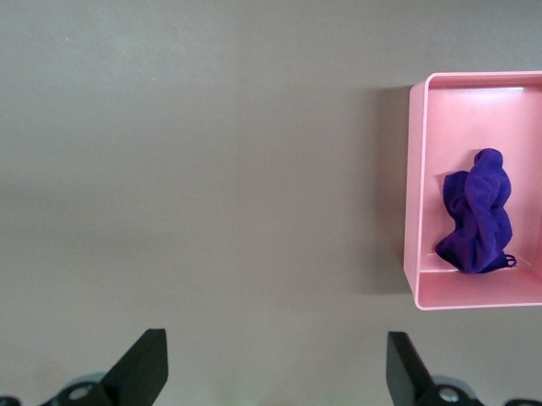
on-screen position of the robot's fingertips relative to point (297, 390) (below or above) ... above
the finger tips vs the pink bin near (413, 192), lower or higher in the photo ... lower
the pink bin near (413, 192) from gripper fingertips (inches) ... 16.6
